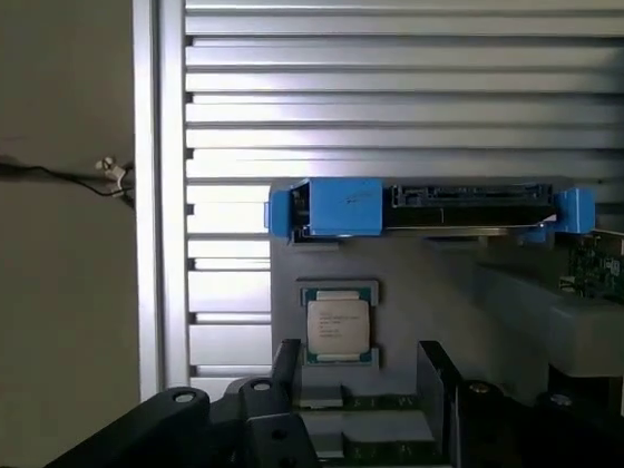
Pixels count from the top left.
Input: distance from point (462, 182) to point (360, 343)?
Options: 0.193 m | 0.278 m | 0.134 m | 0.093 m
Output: 0.134 m
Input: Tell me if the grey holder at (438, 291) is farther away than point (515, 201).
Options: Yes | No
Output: Yes
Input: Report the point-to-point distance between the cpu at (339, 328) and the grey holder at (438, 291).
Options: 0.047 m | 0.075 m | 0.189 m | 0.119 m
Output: 0.075 m
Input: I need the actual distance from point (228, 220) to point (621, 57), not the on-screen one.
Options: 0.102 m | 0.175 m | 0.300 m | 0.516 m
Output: 0.300 m
